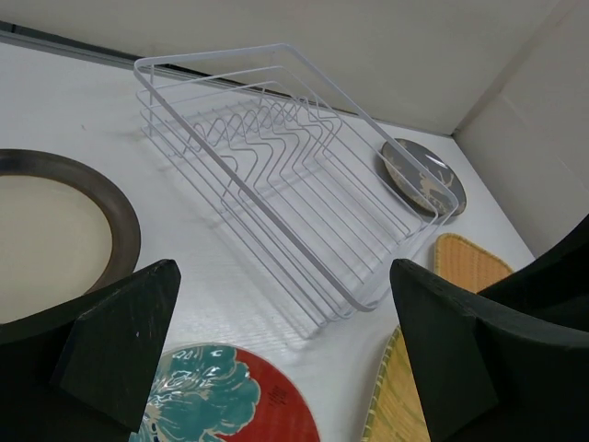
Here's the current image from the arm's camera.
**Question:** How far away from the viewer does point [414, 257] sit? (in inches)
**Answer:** Approximately 23.9 inches

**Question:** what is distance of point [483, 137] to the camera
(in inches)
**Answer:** Approximately 37.0 inches

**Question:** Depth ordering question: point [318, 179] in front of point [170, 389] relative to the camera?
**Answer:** Nope

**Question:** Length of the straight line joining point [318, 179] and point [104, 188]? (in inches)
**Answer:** Approximately 13.4 inches

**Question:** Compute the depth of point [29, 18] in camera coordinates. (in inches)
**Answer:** Approximately 20.7 inches

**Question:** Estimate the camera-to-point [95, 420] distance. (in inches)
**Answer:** Approximately 3.5 inches

